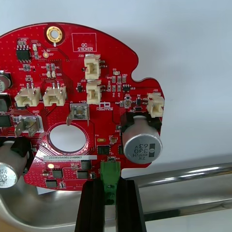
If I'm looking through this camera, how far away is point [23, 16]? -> ~10.6 cm
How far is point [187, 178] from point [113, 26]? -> ~14.2 cm
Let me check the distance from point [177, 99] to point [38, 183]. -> ~11.3 cm
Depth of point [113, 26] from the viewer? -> ~11.4 cm
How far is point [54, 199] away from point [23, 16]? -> ~14.7 cm
